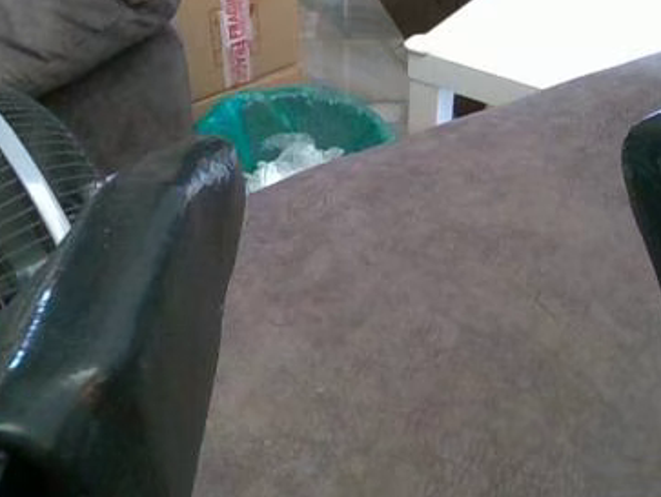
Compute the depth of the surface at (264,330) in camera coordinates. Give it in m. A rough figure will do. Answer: Roughly 0.32 m.
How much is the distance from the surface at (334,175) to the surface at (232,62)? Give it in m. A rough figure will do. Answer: Roughly 0.70 m.
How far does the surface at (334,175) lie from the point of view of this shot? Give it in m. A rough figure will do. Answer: Roughly 0.40 m.
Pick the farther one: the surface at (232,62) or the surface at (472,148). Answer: The surface at (232,62).
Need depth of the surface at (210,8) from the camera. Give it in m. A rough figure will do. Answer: Roughly 0.97 m.
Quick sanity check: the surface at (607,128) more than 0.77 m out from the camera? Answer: No.
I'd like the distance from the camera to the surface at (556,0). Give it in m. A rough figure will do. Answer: Roughly 1.03 m.
